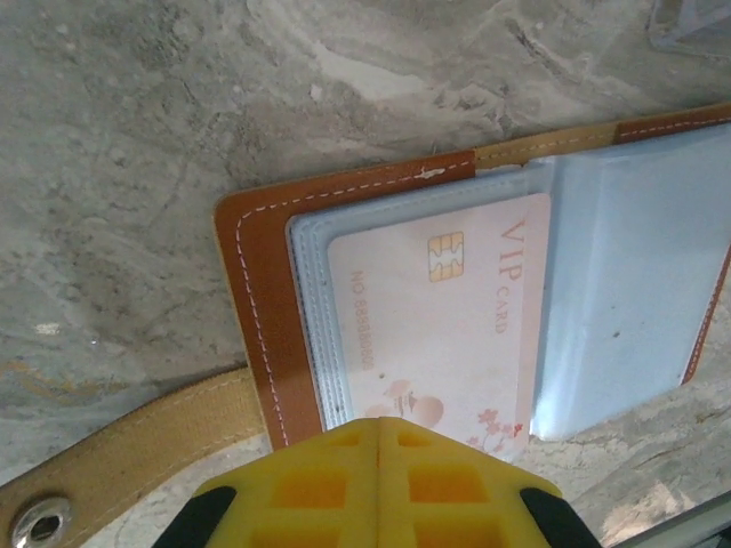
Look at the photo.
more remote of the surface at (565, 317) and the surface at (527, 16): the surface at (565, 317)
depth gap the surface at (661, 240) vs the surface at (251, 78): 1.7 inches
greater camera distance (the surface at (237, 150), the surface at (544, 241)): the surface at (544, 241)
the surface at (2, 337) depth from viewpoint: 3.3 inches
